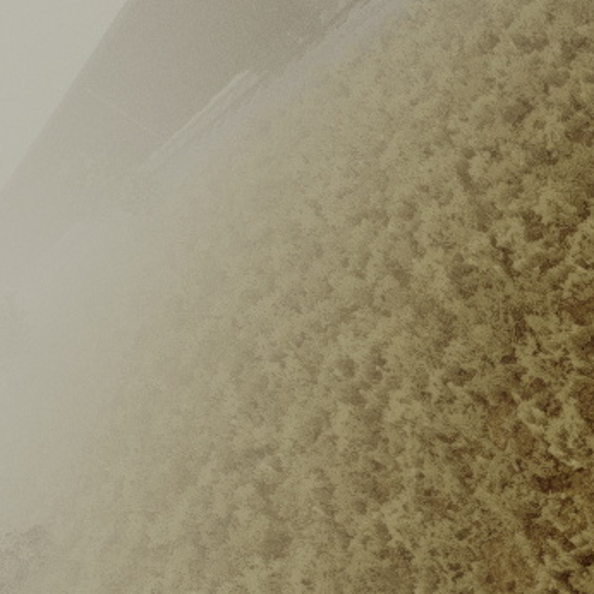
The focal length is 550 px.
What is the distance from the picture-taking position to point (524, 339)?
6.46 meters

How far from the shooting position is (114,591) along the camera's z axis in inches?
470

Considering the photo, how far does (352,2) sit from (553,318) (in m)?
12.8

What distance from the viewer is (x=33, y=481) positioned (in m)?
18.9

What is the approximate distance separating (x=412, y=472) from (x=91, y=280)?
23123mm

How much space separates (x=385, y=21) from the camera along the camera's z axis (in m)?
13.3

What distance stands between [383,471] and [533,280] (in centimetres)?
311

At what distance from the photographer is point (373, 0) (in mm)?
14158

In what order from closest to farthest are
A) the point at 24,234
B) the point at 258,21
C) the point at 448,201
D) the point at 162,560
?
1. the point at 448,201
2. the point at 162,560
3. the point at 258,21
4. the point at 24,234

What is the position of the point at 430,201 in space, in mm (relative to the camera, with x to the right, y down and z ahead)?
(2077, -1506, 8251)

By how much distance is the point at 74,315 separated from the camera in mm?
26678

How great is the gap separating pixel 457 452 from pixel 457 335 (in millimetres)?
1538

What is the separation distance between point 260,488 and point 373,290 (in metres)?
3.70

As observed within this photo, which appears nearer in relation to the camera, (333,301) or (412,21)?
(333,301)

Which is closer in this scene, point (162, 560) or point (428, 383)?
point (428, 383)

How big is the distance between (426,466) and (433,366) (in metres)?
1.64

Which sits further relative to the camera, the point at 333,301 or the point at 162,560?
the point at 162,560

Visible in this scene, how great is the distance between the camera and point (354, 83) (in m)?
13.6

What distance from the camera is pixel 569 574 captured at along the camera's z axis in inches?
199

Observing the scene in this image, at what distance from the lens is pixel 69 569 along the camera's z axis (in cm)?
1359

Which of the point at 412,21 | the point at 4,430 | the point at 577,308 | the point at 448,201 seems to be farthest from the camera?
the point at 4,430

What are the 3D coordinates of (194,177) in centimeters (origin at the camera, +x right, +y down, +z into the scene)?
(-392, -476, 2134)
